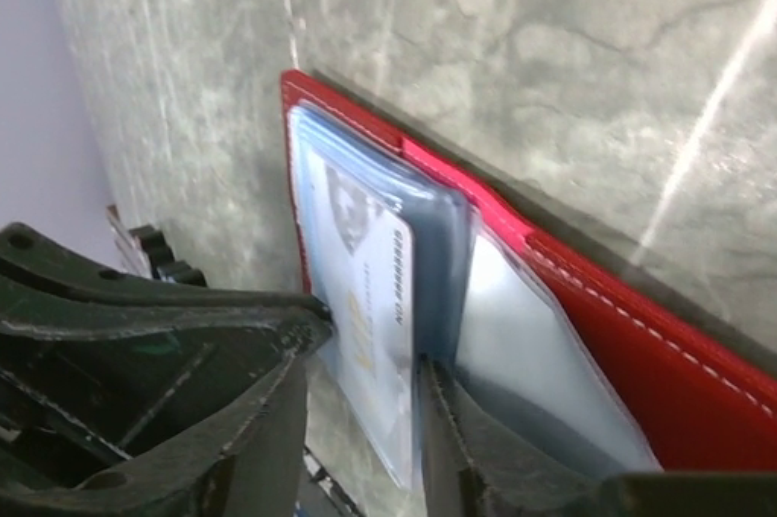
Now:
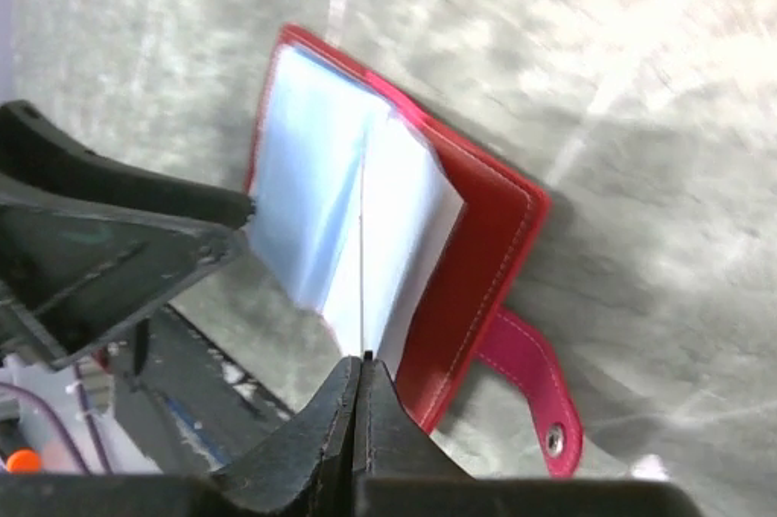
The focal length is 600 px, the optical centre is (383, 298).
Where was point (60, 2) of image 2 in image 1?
[99, 64]
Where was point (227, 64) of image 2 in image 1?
[223, 129]
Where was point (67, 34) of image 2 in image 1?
[112, 96]
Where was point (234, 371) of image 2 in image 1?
[312, 461]
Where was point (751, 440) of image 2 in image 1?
out of view
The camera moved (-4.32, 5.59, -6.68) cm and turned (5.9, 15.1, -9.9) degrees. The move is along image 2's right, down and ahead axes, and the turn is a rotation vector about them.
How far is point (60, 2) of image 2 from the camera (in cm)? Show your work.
Same point in image 1: (99, 64)
Lens distortion: small
Corrected for the turn = (99, 64) rotated by (-5.9, -15.1, 9.9) degrees = (-60, 35)
Disparity in x = -60 - 60 = -120 px
Pixels from centre = -60 - 383 = -443 px
Depth = (focal length * move right - pixels from centre * move ahead) / disparity = (600 * (-4.32) - (-443) * (-6.68)) / (-120) = (-2592 - 2959.24) / (-120) = -5551.24 / (-120) = 46.3 cm
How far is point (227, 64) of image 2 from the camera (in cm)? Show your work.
Same point in image 1: (223, 129)
Lens distortion: small
Corrected for the turn = (223, 129) rotated by (-5.9, -15.1, 9.9) degrees = (75, 139)
Disparity in x = 75 - 227 = -152 px
Pixels from centre = 75 - 383 = -308 px
Depth = (focal length * move right - pixels from centre * move ahead) / disparity = (600 * (-4.32) - (-308) * (-6.68)) / (-152) = (-2592 - 2057.44) / (-152) = -4649.44 / (-152) = 30.6 cm
